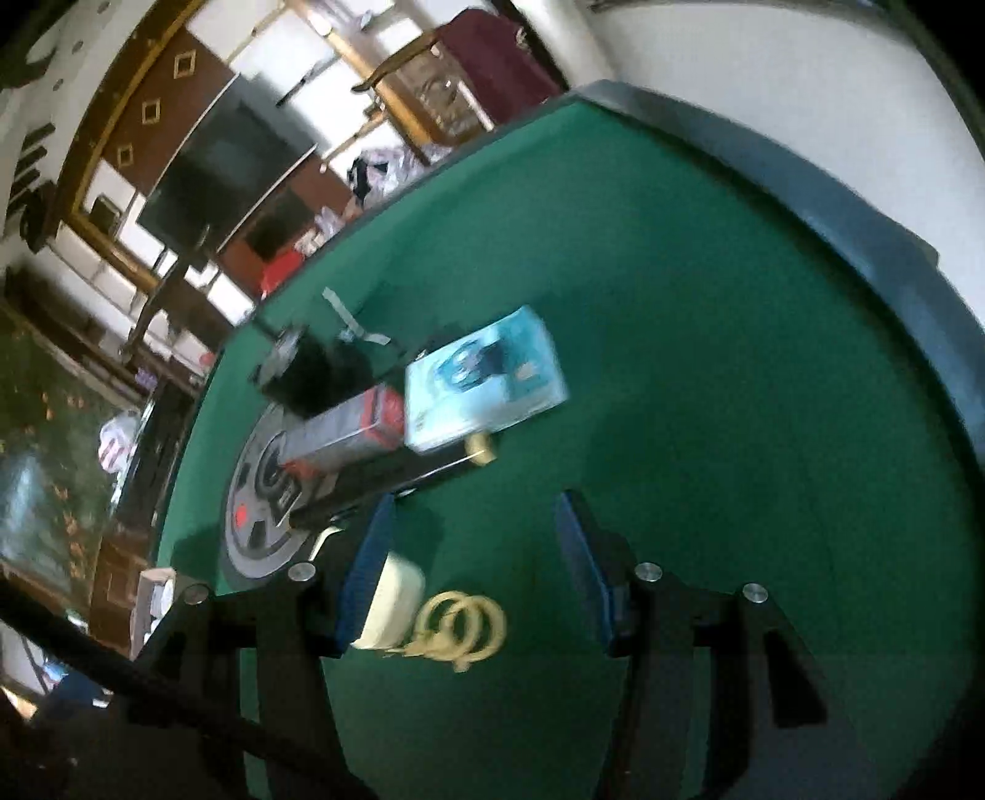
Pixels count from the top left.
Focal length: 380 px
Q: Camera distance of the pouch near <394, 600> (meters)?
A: Estimated at 0.143 m.
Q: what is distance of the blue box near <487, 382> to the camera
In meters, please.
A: That's 0.173 m.
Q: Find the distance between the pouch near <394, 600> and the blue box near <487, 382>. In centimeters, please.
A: 10.5 cm or so.
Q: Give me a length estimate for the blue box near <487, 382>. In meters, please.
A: I'd guess 0.081 m.
